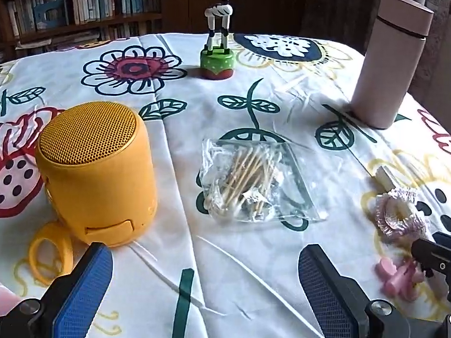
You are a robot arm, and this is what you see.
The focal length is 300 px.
**Question:** With the camera turning rightward, would whatever is at the centre of the current view leave the shot later or earlier than the yellow speaker at (97, 173)?
[A] later [B] earlier
**Answer:** [A] later

**Question:** Would cropping away the right half of this picture keep the yellow speaker at (97, 173) in view?
[A] yes [B] no
**Answer:** [A] yes

